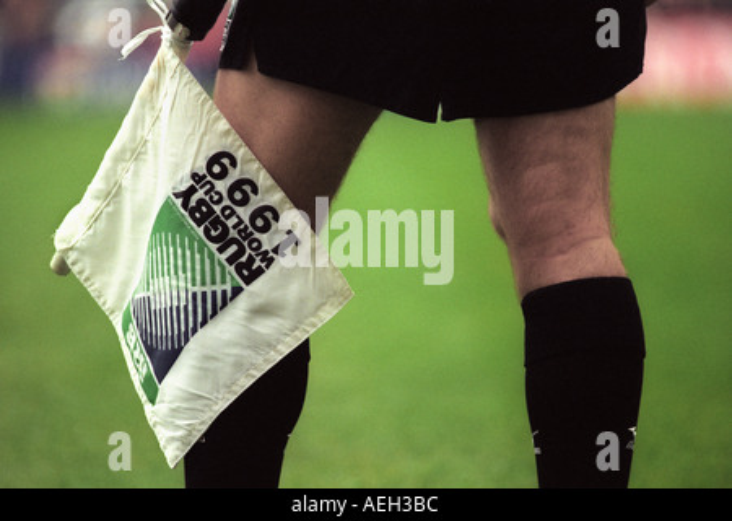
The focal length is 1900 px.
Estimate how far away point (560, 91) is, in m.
1.880
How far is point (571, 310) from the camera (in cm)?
188.6
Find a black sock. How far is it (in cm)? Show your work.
Pixel: (583, 381)
Edges: (583, 485), (586, 279)
Size in the image = √((586 − 583)² + (485 − 279)²) = 206 px
True size ≈ 20.5 cm
Distance from the camera = focal length × true size ÷ size in the image = 1900 × 20.5 ÷ 206 = 189.1 cm
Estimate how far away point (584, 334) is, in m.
1.882
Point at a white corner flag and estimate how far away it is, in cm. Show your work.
Pixel: (192, 256)
Edges: (163, 28), (222, 409)
Size in the image = √((222 − 163)² + (409 − 28)²) = 386 px
True size ≈ 39.9 cm
Distance from the camera = focal length × true size ÷ size in the image = 1900 × 39.9 ÷ 386 = 196.4 cm
